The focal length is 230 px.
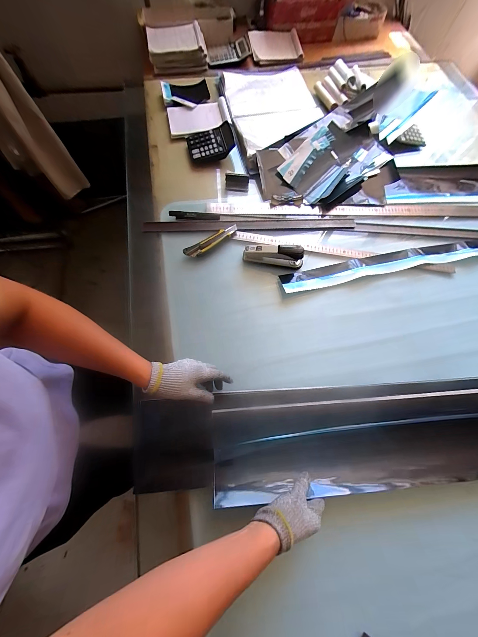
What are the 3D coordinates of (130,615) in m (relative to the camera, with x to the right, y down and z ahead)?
(-0.121, 0.330, 0.257)

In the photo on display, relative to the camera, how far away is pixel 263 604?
1.369 feet

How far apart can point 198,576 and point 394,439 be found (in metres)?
0.410

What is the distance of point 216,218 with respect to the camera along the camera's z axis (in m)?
0.637

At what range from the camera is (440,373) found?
1.763 ft

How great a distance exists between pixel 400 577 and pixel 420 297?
0.574m

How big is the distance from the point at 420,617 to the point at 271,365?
1.558 feet

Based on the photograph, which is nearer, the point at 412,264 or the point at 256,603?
the point at 256,603

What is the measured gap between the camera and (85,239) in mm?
1393

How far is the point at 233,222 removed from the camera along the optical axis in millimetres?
639

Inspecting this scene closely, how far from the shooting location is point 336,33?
3.451 feet

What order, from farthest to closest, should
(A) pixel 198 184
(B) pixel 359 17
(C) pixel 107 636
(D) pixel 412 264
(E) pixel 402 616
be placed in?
(B) pixel 359 17
(A) pixel 198 184
(D) pixel 412 264
(E) pixel 402 616
(C) pixel 107 636

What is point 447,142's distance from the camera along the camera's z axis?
0.959 m

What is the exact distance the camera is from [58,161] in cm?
105.2

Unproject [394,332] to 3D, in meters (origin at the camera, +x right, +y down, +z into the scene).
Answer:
(0.383, 0.035, 0.569)

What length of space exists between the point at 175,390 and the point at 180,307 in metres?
0.224

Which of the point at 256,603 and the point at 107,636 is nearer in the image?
the point at 107,636

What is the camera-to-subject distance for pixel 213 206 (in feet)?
2.126

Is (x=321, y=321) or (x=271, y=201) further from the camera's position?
(x=271, y=201)

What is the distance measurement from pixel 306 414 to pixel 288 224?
19.26 inches

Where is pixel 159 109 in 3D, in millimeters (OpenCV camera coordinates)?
(-261, -689, 761)

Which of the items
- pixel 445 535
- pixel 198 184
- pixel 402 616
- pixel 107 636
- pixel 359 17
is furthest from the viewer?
pixel 359 17

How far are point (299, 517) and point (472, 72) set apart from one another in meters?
2.604
